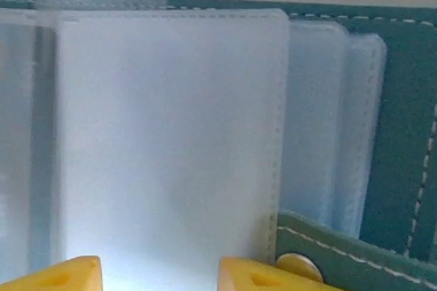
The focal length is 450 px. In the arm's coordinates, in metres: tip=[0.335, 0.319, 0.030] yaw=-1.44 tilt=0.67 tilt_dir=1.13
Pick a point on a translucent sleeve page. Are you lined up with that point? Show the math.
Translucent sleeve page: pixel (171, 139)
Spot straight below the gripper: (181, 264)
Error right in the image ≈ -0.002 m
Error up in the image ≈ 0.029 m
Image right, in the arm's axes = (cos(yaw), sin(yaw)) = (cos(-1.44), sin(-1.44)) = (0.130, -0.991)
Image up, in the arm's axes = (-sin(yaw), cos(yaw)) = (0.991, 0.130)
Move = error right × image right + error up × image up = -0.002 × (0.130, -0.991) + 0.029 × (0.991, 0.130) = (0.028, 0.006) m
Goal = tip + move = (0.335, 0.319) + (0.028, 0.006) = (0.363, 0.325) m
Length of the move = √(0.028² + 0.006²) = 0.029 m
Lined up (within 0.02 m)? 0.029 ≥ 0.02, so no
